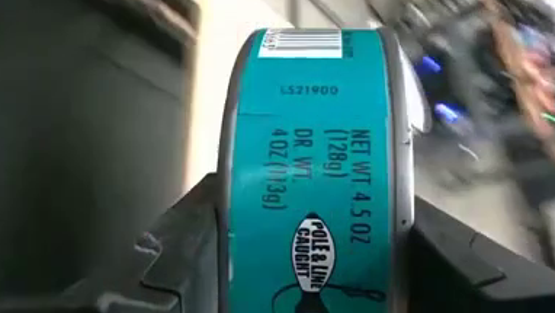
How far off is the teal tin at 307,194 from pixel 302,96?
17 mm.
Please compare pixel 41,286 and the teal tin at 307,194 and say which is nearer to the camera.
The teal tin at 307,194.
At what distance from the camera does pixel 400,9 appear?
4309 mm.
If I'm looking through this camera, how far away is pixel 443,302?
70 mm.
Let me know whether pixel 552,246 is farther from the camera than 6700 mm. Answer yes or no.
No.
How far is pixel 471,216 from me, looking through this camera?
3701 mm.
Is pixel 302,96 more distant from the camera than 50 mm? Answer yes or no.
Yes.
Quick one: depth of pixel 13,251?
310 mm.
